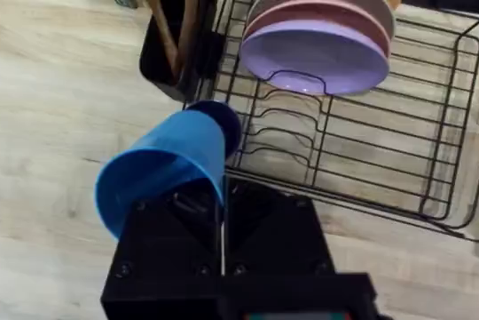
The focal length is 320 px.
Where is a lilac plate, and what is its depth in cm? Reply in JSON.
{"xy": [297, 52], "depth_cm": 42.0}
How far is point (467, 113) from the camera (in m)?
0.479
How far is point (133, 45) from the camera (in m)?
0.506
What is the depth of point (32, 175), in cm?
49.7
